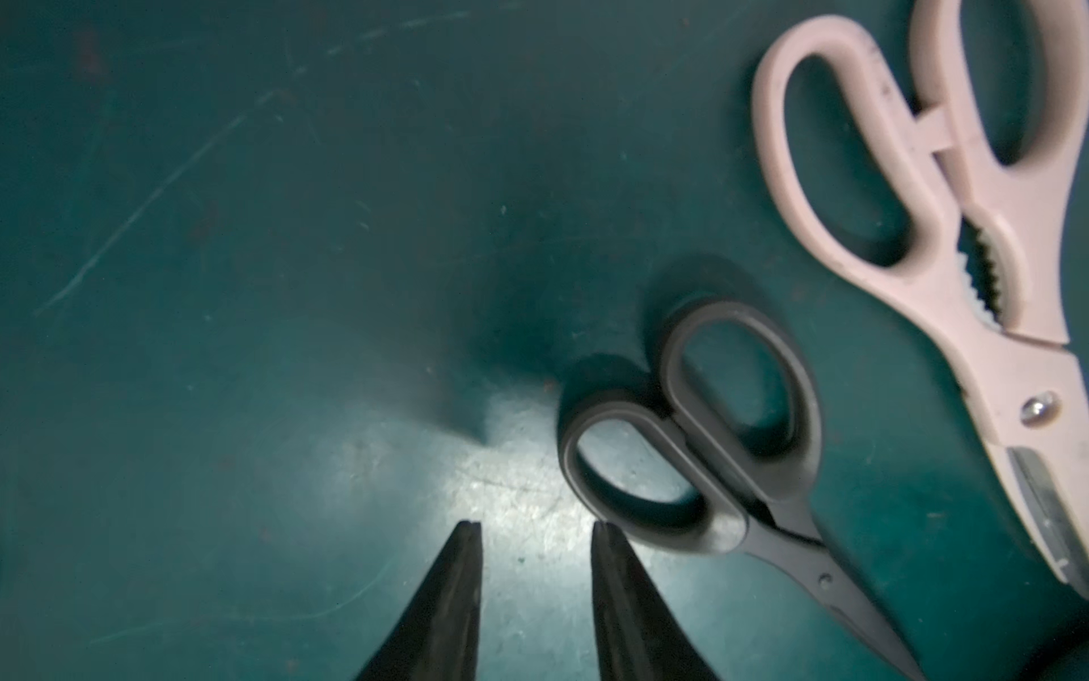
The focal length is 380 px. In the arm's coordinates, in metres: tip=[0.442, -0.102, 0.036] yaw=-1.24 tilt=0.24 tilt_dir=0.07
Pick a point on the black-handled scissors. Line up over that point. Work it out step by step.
Black-handled scissors: pixel (720, 526)
Going straight down, the gripper lands at: (535, 488)
Offset right in the picture ~ 0.055 m
Offset up in the picture ~ -0.009 m
Picture right, in the arm's axes = (cos(yaw), sin(yaw)) = (cos(-1.24), sin(-1.24)) = (0.325, -0.946)
Picture up, in the arm's axes = (-sin(yaw), cos(yaw)) = (0.946, 0.325)
Move = offset right * picture right + offset up * picture up = 0.055 * (0.325, -0.946) + (-0.009) * (0.946, 0.325) = (0.009, -0.055) m
Goal = tip + move = (0.442, -0.102) + (0.009, -0.055) = (0.451, -0.157) m
Distance to move = sqrt(0.009**2 + (-0.055)**2) = 0.056 m
Lined up already (within 0.02 m)? 0.056 >= 0.02, so no
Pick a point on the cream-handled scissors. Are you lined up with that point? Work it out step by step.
Cream-handled scissors: pixel (950, 168)
Going straight down, the gripper lands at: (535, 488)
Offset right in the picture ~ 0.106 m
Offset up in the picture ~ 0.086 m
Picture right, in the arm's axes = (cos(yaw), sin(yaw)) = (cos(-1.24), sin(-1.24)) = (0.325, -0.946)
Picture up, in the arm's axes = (-sin(yaw), cos(yaw)) = (0.946, 0.325)
Move = offset right * picture right + offset up * picture up = 0.106 * (0.325, -0.946) + 0.086 * (0.946, 0.325) = (0.116, -0.072) m
Goal = tip + move = (0.442, -0.102) + (0.116, -0.072) = (0.558, -0.174) m
Distance to move = sqrt(0.116**2 + (-0.072)**2) = 0.137 m
Lined up (within 0.02 m)? 0.137 >= 0.02, so no
